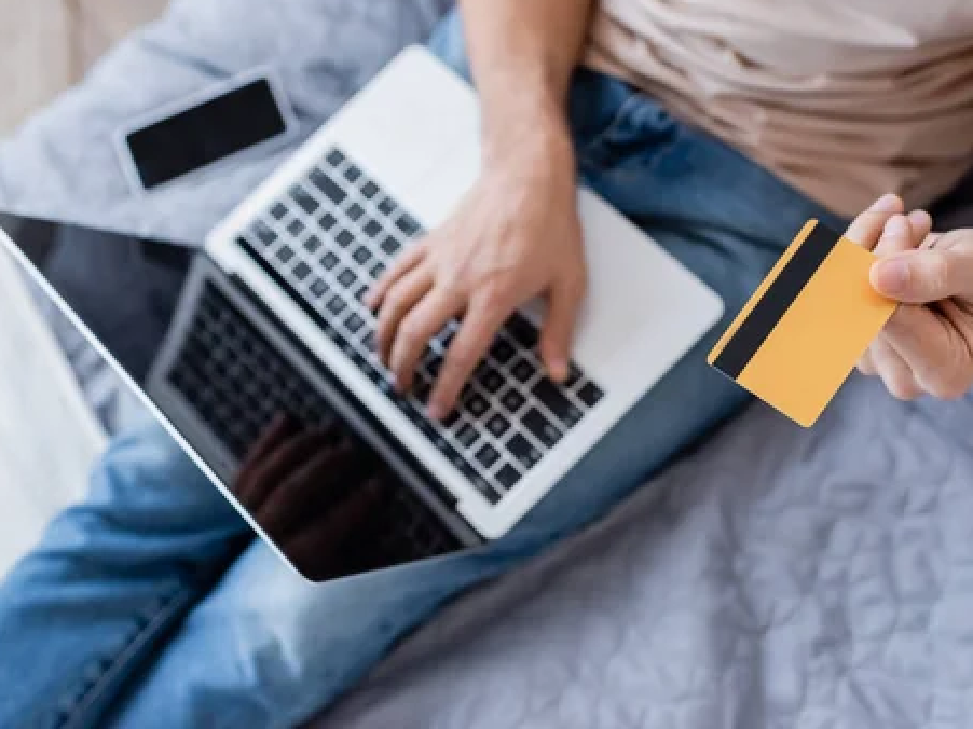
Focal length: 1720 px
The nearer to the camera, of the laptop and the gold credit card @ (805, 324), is the gold credit card.
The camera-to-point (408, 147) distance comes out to 105.4 centimeters.
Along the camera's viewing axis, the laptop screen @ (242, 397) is 101.6 centimeters out.
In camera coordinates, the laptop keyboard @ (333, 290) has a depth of 103.2 centimeters.
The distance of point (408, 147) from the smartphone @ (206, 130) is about 15.9 centimeters.
